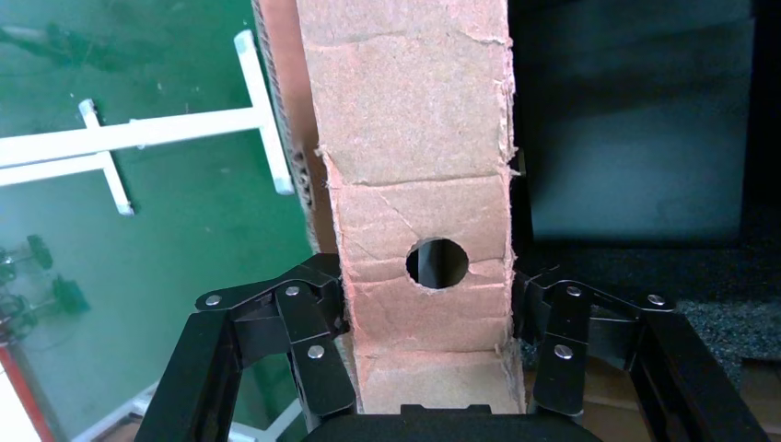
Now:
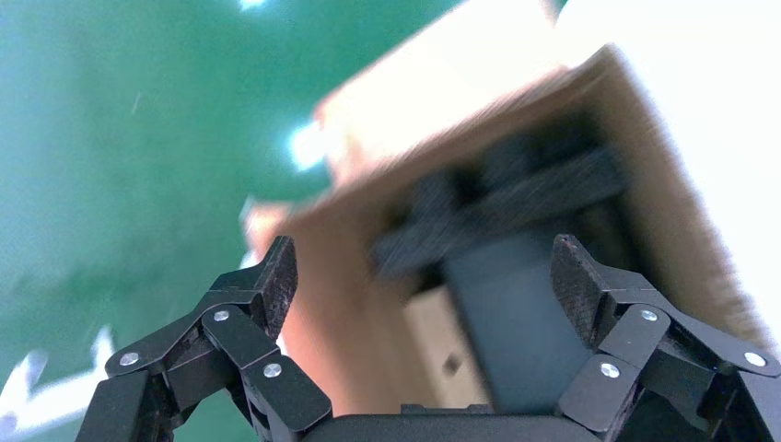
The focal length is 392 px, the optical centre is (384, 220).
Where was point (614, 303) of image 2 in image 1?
on the gripper
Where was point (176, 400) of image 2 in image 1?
on the gripper
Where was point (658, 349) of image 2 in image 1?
on the gripper
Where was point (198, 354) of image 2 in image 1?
on the gripper
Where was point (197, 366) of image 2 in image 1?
on the gripper
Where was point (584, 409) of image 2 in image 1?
on the gripper
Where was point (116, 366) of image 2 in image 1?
on the gripper
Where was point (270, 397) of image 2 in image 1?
on the gripper
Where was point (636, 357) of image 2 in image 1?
on the gripper
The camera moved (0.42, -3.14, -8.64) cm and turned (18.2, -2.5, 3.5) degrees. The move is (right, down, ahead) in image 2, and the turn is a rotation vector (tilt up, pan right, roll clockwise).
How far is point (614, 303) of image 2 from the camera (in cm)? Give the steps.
Match in image 1: it moves with the camera, so can't triangulate
Depth by eye: about 11.3 cm
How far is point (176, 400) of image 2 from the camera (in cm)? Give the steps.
Match in image 1: it moves with the camera, so can't triangulate
Depth by eye: about 10.0 cm
